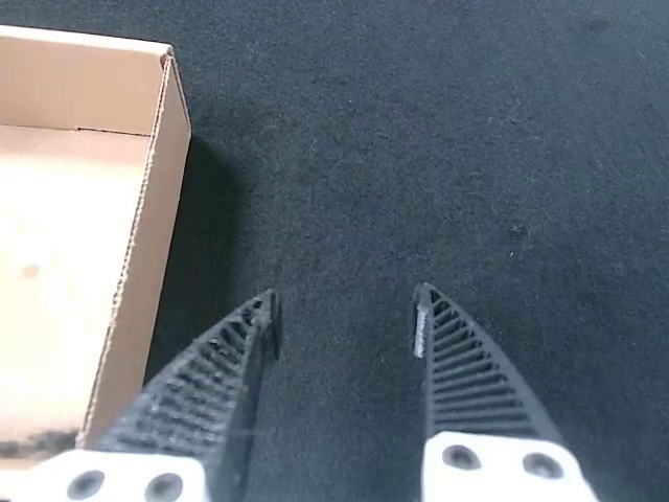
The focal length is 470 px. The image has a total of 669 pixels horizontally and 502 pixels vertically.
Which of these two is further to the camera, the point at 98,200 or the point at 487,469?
the point at 98,200

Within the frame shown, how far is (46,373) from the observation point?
0.177m

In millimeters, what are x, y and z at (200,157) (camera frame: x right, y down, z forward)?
(-59, -41, 219)

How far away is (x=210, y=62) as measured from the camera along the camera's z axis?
244 mm

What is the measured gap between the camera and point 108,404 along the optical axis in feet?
0.407

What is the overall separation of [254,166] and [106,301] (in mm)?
85

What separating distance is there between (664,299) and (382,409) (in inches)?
5.25

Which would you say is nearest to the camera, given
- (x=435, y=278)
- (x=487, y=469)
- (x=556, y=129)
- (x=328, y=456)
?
(x=487, y=469)

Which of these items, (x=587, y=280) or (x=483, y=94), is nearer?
(x=587, y=280)

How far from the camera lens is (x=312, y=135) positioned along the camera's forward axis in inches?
9.02

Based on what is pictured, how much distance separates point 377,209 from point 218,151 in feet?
0.259

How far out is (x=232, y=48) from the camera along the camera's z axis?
0.819 ft

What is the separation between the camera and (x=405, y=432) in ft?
0.572

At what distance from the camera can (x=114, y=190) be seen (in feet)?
0.686

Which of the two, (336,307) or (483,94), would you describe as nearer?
(336,307)

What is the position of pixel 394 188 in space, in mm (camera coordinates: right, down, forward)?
(31, -26, 219)

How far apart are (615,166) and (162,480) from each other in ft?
0.795

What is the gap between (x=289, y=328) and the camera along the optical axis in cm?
18.7

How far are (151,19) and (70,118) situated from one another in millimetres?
81

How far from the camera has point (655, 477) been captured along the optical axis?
173 mm

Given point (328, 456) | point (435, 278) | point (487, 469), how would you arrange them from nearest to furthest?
point (487, 469), point (328, 456), point (435, 278)

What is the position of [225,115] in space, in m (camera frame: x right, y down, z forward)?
(-0.050, -0.063, 0.230)

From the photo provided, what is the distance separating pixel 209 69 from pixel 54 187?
0.094 meters
